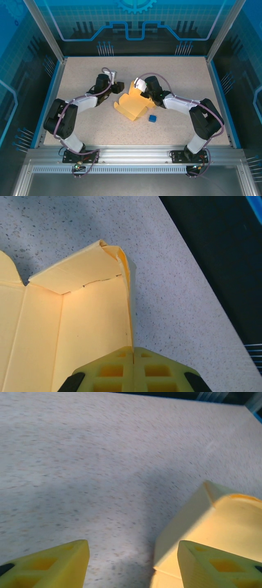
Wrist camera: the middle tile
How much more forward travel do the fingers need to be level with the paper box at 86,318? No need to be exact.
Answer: Roughly 5 cm ahead of the tips.
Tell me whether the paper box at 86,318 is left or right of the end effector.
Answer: Confirmed: left.
